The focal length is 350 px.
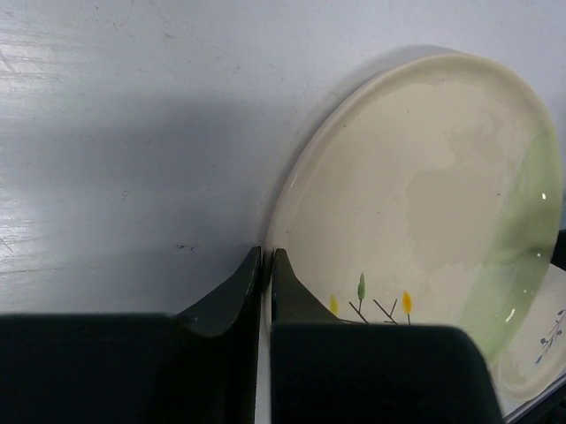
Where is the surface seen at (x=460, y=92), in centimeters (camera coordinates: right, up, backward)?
(9.4, 6.4, -18.0)

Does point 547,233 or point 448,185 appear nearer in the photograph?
point 448,185

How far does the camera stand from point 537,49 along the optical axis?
221 mm

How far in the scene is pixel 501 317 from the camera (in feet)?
0.887

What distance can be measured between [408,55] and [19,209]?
172 millimetres

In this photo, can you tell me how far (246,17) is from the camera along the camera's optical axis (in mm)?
124

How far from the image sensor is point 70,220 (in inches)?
4.38

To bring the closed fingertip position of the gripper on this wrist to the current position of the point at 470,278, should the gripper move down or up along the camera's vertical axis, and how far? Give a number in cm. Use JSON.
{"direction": "down", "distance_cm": 2.6}

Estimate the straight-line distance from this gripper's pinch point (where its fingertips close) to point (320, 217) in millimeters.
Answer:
29

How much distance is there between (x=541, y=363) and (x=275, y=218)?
37.0 centimetres

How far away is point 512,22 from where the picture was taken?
7.95 inches

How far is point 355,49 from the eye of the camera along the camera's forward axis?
0.495 feet

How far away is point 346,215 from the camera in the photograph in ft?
0.538

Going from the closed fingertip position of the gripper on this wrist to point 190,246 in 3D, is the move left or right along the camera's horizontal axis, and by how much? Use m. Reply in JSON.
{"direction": "left", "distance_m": 0.029}

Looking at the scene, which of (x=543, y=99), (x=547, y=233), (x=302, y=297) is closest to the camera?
(x=302, y=297)

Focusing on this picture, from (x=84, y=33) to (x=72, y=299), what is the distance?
8.5 cm

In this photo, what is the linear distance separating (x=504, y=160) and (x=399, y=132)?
97 mm

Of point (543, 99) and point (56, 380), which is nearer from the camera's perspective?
point (56, 380)

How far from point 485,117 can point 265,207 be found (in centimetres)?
14.2

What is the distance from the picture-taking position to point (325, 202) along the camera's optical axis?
15.7 cm

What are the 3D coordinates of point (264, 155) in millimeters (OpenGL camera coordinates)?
(-7, 24, -141)

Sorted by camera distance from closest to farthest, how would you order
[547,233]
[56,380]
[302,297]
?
[56,380]
[302,297]
[547,233]

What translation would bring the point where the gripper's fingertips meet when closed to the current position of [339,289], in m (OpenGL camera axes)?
(0.035, -0.020, -0.023)

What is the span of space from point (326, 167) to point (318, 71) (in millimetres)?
40

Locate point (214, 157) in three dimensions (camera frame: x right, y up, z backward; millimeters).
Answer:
(-25, 21, -130)

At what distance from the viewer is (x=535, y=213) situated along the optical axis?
254mm

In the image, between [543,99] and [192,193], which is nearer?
[192,193]
